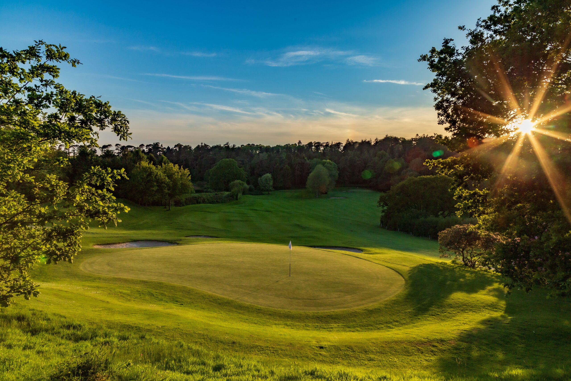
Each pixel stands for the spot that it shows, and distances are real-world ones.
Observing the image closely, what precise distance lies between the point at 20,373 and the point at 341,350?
7.23m

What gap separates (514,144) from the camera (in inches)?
376

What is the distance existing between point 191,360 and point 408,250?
3032 cm

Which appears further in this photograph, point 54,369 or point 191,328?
point 191,328

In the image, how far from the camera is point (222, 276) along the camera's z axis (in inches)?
601

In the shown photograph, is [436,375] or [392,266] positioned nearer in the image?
[436,375]

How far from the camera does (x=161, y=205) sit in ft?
183

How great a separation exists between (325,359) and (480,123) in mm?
9684

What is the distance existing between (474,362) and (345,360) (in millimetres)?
3549

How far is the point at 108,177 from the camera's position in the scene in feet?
30.6

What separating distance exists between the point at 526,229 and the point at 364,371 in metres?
6.85

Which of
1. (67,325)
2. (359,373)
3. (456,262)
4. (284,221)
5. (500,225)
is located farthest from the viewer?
(284,221)

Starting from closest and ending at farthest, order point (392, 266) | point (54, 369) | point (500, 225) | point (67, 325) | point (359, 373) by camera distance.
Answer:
point (54, 369), point (359, 373), point (67, 325), point (500, 225), point (392, 266)

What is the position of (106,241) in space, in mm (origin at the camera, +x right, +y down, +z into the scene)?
(-14575, 4141, 25359)

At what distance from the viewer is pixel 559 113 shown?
28.9ft

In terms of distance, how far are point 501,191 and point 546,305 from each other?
697 cm

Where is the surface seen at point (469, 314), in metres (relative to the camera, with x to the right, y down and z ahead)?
(7.37, 4.94, 12.45)

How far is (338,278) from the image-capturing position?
15.6 metres

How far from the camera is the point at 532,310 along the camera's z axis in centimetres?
1275

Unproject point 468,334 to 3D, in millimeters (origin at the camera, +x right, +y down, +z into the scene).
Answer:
(5987, 4710, 10164)

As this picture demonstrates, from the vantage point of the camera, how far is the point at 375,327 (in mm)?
11141

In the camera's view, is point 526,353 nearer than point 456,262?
Yes

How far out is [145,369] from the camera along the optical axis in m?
6.43
